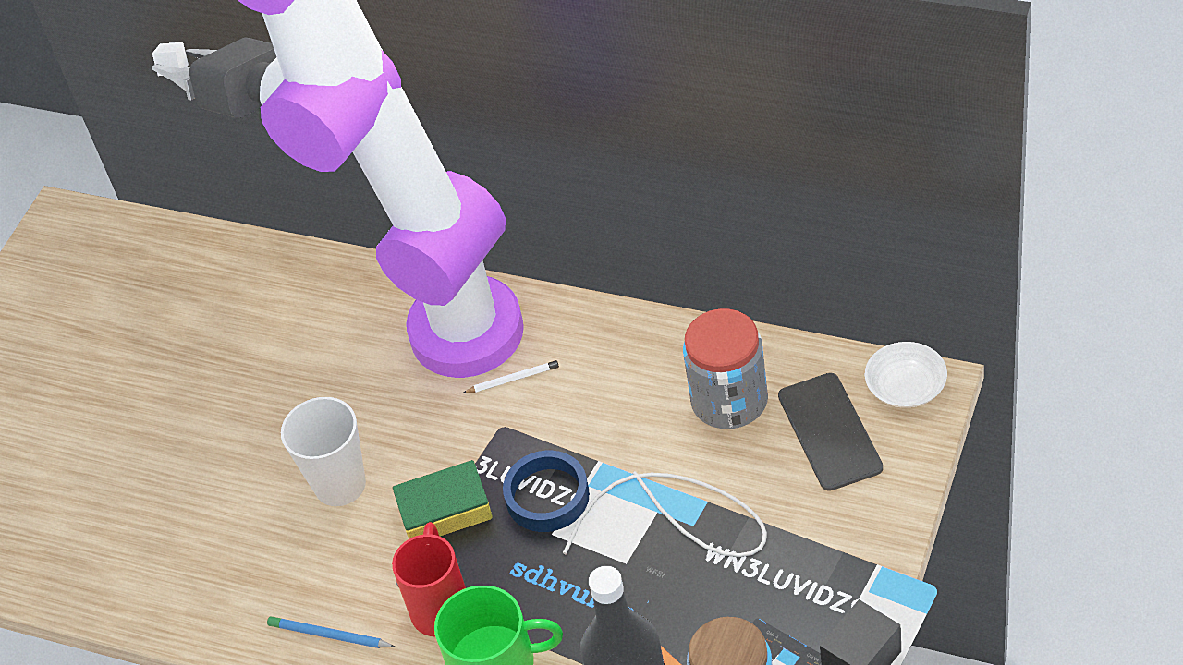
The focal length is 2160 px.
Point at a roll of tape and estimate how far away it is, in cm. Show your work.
Location: (554, 516)
Edge pixels: (505, 502), (586, 479)
Apparent span = sqrt((586 - 505)**2 + (502 - 479)**2) = 84 px
True span ~ 9.3 cm
Distance = focal length * true span / apparent span = 2160 * 9.3 / 84 = 239.1 cm
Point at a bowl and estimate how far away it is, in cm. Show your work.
Location: (906, 374)
Edge pixels: (865, 374), (946, 374)
Apparent span = 946 - 865 = 81 px
True span ~ 9.1 cm
Distance = focal length * true span / apparent span = 2160 * 9.1 / 81 = 242.7 cm
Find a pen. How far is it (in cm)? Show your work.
Location: (327, 633)
Edge pixels: (267, 620), (395, 646)
Apparent span = sqrt((395 - 267)**2 + (646 - 620)**2) = 131 px
True span ~ 14.7 cm
Distance = focal length * true span / apparent span = 2160 * 14.7 / 131 = 242.4 cm
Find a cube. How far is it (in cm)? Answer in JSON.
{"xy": [170, 55], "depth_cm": 243.6}
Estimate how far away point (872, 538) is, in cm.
231.6
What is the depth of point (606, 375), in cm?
250.4
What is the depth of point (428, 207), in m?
2.361
